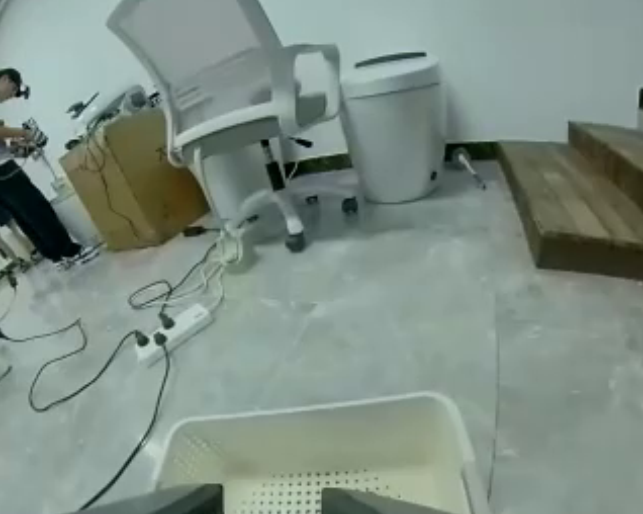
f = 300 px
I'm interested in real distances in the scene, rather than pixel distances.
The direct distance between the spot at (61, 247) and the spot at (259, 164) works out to 155 cm.
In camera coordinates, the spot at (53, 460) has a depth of 44 cm.
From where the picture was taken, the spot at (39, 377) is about 73 cm away.
